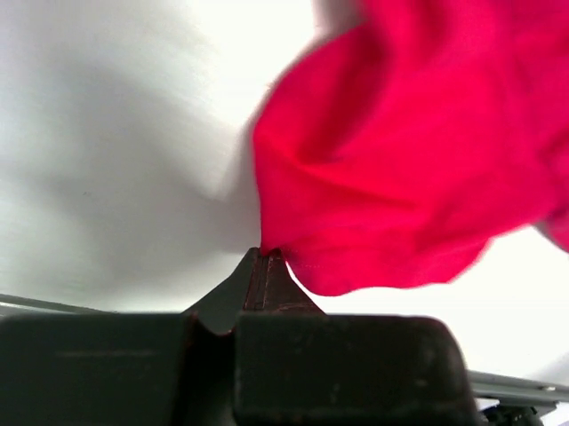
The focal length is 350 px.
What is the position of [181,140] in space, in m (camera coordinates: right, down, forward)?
(-0.035, -0.028, 0.128)

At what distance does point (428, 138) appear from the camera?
146mm

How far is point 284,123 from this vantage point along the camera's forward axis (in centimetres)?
13.1

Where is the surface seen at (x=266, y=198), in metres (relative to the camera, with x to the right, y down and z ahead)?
(-0.005, -0.008, 0.148)

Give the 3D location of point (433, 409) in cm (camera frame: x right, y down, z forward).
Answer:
(1.3, 1.6, 2.9)

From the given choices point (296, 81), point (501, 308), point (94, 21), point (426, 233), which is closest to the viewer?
point (94, 21)

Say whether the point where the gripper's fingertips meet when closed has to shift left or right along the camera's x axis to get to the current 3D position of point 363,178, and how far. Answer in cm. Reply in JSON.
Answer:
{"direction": "right", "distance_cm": 4.2}

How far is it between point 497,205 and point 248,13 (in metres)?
0.149

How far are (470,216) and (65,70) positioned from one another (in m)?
0.182

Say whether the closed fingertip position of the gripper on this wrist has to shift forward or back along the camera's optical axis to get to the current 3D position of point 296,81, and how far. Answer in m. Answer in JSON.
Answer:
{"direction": "back", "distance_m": 0.027}

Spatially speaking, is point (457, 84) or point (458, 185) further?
point (458, 185)

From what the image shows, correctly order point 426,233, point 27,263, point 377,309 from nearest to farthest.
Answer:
point 27,263 → point 426,233 → point 377,309

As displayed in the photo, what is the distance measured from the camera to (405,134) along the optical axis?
14.1 cm

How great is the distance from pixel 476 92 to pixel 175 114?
0.116 m

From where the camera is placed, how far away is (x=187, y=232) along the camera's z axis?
0.157 metres

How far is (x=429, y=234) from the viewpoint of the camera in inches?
6.98

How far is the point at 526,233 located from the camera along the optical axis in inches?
8.65

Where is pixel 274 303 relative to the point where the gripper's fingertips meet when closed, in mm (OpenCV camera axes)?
(4, 5, -64)

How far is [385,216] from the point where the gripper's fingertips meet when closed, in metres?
0.058

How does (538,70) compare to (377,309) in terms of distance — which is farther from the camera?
(377,309)

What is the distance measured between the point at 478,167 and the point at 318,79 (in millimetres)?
92

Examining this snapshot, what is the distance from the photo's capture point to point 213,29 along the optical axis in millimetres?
107

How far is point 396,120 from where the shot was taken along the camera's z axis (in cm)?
13.4

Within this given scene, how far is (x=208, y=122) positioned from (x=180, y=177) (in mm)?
26

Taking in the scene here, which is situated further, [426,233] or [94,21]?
[426,233]

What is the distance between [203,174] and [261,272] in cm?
5.0

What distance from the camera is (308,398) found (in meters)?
0.030
